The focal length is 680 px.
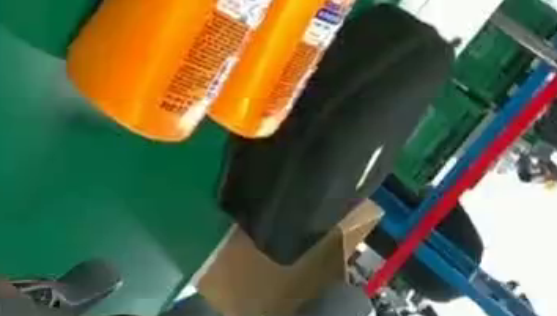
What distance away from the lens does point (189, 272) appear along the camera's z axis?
2.932 feet

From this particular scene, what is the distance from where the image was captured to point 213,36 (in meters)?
0.361

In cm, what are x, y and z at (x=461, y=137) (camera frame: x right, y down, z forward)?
(69.1, -7.9, 269.1)

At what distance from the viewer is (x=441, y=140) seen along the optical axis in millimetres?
2688

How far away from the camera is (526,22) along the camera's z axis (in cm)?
258.3

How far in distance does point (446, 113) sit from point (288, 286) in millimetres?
1925

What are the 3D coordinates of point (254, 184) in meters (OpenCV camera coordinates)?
(-0.027, 0.028, 0.713)

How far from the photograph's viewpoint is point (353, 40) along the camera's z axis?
2.229ft

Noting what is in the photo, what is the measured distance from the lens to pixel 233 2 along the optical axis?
35.7cm

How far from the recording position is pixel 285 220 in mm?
731

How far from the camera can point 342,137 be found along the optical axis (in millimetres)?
640

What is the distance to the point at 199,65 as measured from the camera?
1.203 feet

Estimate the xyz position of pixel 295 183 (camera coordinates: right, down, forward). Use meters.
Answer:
(0.014, 0.025, 0.680)
